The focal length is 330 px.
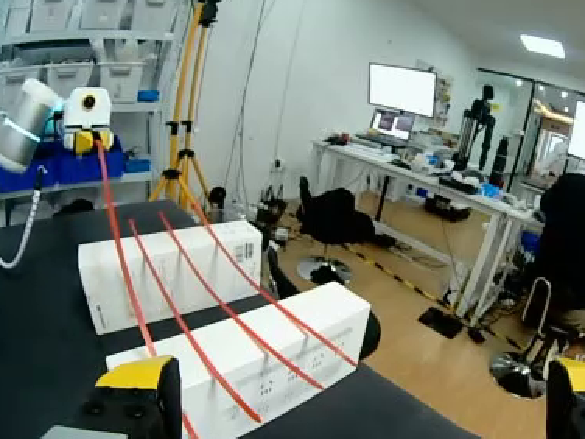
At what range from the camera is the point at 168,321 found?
1.454 feet

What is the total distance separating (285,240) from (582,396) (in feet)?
7.898

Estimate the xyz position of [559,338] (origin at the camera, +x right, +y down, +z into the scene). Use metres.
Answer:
(1.177, 0.559, 1.049)

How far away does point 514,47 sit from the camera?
3572 mm

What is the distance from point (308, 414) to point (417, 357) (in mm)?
1342

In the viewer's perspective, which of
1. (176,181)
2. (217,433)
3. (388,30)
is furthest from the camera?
(388,30)

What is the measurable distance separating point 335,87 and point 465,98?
3210 millimetres

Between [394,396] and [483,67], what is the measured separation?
20.011ft

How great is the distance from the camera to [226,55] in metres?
2.416

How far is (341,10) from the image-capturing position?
285.3cm

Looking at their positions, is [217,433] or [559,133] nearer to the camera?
[217,433]

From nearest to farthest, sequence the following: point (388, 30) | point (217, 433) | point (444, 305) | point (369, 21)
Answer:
point (217, 433), point (444, 305), point (369, 21), point (388, 30)

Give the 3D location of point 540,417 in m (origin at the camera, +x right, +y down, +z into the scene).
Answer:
(1.067, 0.931, 0.966)

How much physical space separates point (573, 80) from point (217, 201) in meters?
5.525

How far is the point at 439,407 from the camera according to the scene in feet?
3.716

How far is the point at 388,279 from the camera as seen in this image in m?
2.157

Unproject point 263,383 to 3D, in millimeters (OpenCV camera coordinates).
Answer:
(-33, 151, 280)

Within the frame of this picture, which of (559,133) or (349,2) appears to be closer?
(349,2)

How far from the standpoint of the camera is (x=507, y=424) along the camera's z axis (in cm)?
98.1

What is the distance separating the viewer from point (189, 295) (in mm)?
457

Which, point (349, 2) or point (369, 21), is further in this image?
point (369, 21)

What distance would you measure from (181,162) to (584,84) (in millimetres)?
5739

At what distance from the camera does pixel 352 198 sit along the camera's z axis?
2.000 metres
